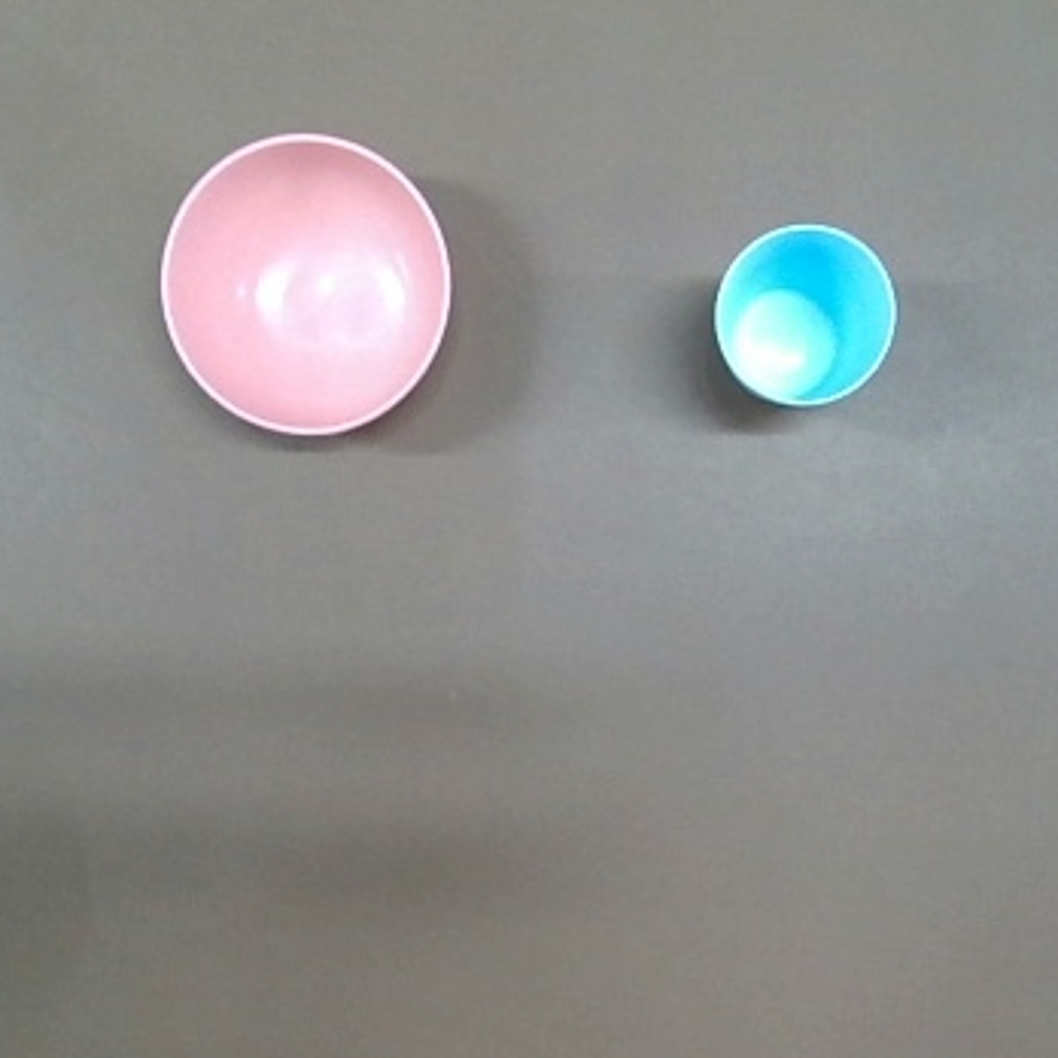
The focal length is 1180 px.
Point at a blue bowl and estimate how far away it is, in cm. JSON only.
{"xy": [807, 302], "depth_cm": 58.0}
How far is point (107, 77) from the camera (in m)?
0.584
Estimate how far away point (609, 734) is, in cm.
60.9
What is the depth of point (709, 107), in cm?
57.2
